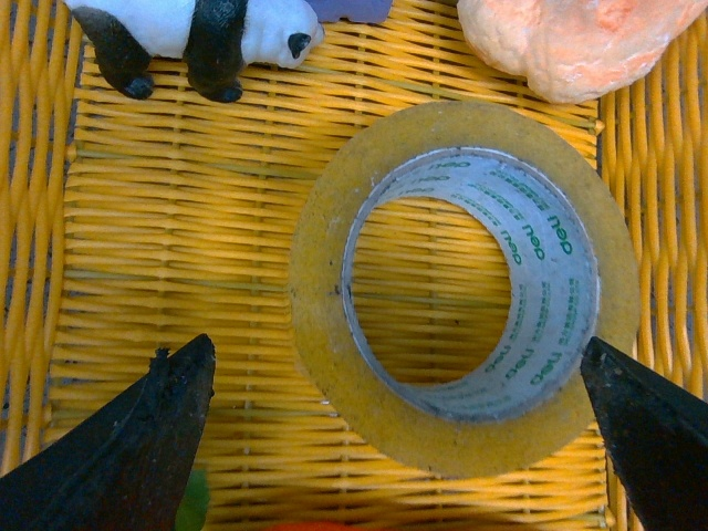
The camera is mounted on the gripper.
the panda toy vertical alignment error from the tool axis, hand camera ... Up 0.063 meters.
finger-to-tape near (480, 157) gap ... 0.067 meters.
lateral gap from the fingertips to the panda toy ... Left 0.051 meters.
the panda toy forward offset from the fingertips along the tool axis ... 0.072 meters.
